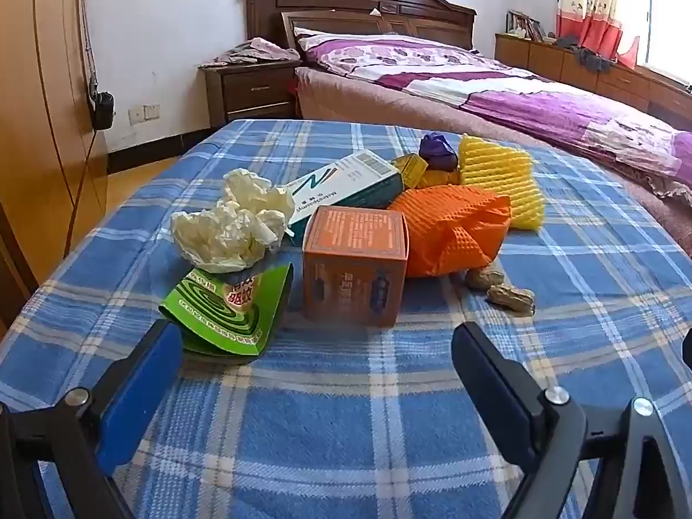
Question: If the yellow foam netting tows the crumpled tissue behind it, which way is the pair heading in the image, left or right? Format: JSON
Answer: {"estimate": "right"}

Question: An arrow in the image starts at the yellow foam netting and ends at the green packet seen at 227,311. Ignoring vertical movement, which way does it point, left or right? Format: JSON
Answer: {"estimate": "left"}

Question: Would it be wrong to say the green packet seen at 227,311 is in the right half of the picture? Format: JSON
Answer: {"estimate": "yes"}

